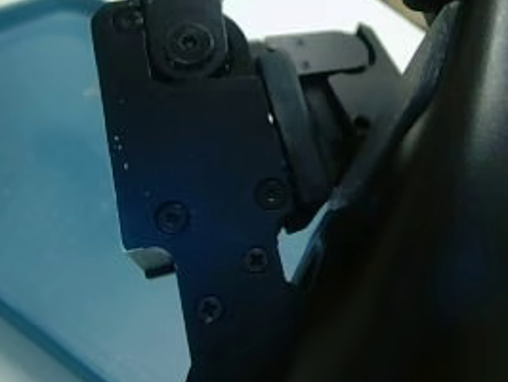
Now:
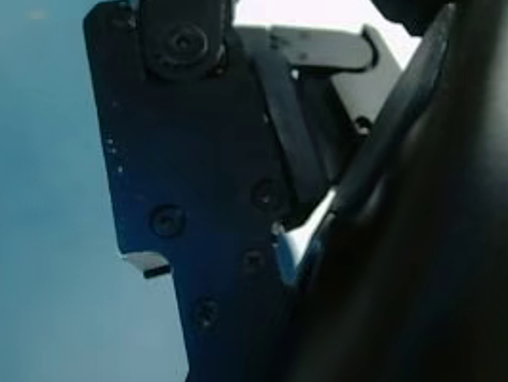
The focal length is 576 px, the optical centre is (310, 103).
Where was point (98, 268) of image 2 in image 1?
hidden
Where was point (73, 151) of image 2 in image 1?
hidden
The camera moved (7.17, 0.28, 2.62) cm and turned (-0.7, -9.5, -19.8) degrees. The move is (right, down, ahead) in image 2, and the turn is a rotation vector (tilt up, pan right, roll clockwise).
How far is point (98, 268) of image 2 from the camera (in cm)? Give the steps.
Match in image 1: hidden, so can't triangulate
Estimated depth ≈ 22.9 cm
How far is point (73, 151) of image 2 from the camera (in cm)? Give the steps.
Match in image 1: hidden, so can't triangulate
Estimated depth ≈ 24.3 cm
